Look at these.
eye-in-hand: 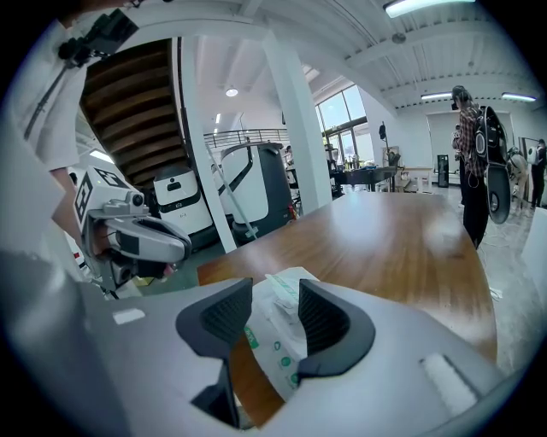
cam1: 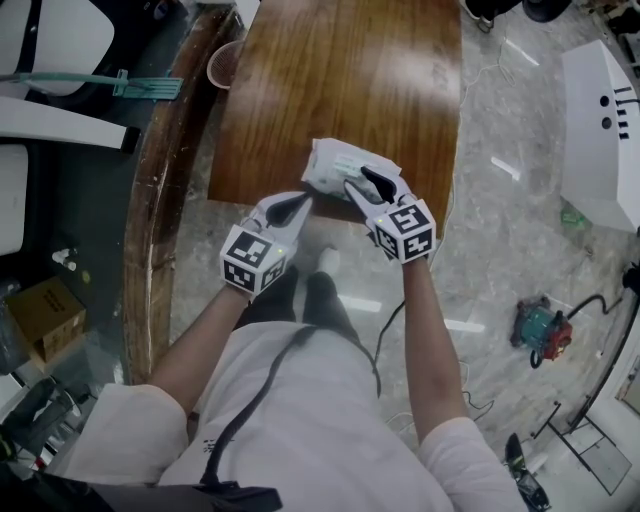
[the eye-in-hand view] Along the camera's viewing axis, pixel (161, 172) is 1.175 metres out.
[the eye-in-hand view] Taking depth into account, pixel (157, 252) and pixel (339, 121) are 7.697 metres apart.
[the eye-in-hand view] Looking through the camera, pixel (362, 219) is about 0.411 metres away.
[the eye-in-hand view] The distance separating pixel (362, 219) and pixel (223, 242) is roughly 0.969 metres.
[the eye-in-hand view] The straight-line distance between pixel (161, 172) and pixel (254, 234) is 1.336 metres.
